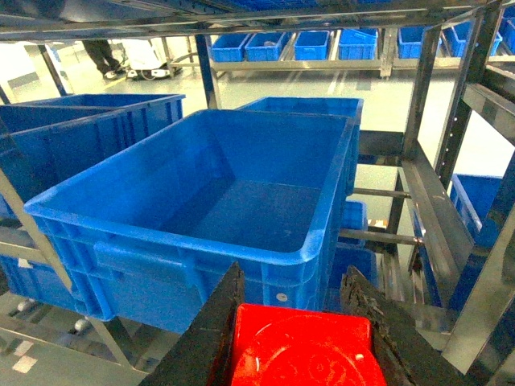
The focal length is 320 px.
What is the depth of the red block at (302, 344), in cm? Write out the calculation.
Real span ≈ 3.0 cm
Edge pixels: (232, 344), (372, 344)
Span in pixels = 372 - 232 = 140 px
Depth = focal length * real span / span in pixels = 320 * 3.0 / 140 = 6.9 cm
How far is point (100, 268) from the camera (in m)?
0.355
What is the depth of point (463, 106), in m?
0.867
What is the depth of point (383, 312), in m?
0.077
